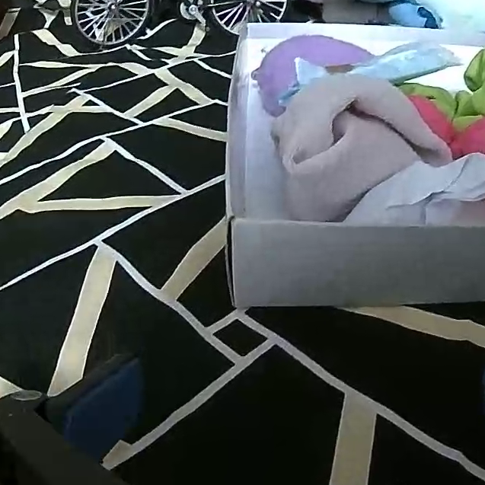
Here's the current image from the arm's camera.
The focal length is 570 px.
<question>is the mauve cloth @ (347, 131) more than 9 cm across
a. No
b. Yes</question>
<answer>a</answer>
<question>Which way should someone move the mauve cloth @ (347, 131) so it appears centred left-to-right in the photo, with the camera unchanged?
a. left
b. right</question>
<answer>a</answer>
